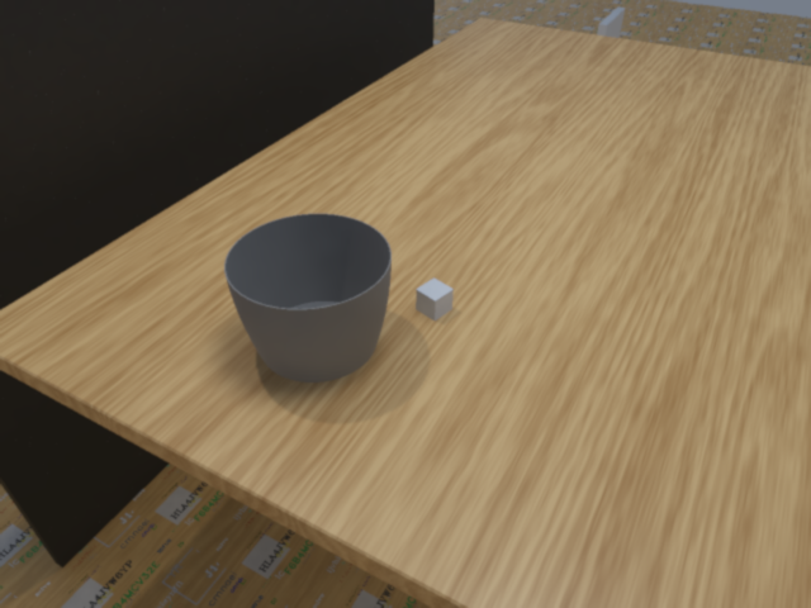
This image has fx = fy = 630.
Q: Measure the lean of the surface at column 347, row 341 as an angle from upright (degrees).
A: 9 degrees.
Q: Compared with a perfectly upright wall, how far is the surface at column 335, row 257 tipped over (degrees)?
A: 9 degrees.
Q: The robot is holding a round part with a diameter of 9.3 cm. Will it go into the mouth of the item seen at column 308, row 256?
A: Yes.
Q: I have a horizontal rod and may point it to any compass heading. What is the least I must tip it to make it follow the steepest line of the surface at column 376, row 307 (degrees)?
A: 83 degrees.
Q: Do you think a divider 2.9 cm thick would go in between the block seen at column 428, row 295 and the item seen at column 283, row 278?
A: Yes.
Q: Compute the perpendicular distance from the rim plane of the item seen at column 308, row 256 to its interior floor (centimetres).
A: 11.1 cm.
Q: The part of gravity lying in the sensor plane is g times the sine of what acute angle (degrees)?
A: 51 degrees.
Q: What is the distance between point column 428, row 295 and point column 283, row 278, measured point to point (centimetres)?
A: 17.0 cm.
